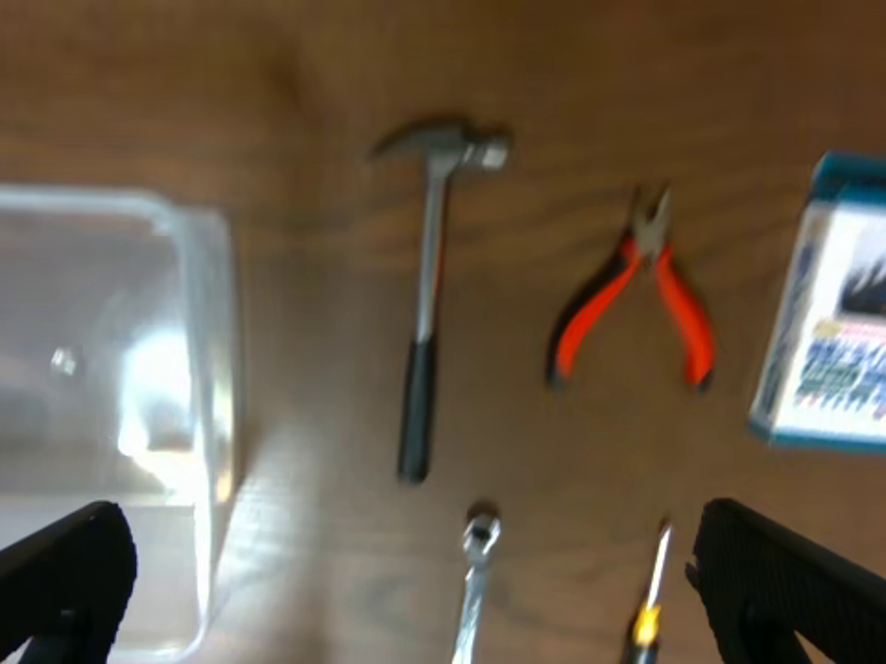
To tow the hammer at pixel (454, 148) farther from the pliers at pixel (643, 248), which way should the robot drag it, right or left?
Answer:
Left.
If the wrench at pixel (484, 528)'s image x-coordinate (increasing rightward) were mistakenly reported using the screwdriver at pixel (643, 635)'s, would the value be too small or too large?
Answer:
Too large.
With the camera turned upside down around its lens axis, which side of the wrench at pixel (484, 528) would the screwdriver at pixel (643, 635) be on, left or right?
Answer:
Left.
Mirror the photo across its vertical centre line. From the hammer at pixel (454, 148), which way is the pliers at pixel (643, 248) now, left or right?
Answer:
Left.
